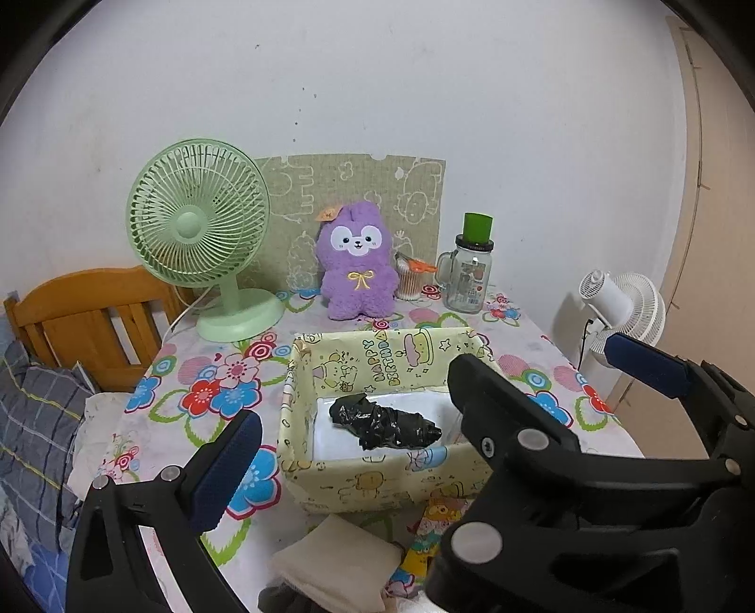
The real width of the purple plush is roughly 120 mm.
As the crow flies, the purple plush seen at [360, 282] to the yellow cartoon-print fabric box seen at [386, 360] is 208 mm.
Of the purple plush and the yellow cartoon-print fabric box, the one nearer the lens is the yellow cartoon-print fabric box.
